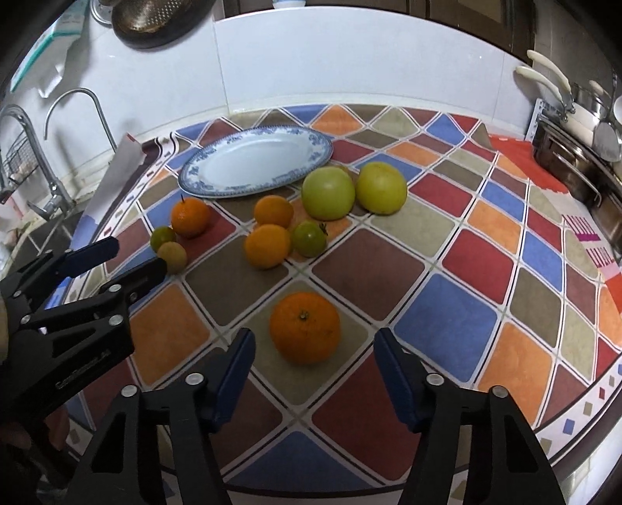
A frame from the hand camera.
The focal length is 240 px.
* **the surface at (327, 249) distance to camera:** 19.8 cm
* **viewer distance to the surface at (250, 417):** 11.9 cm
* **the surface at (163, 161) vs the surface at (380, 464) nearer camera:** The surface at (380, 464)
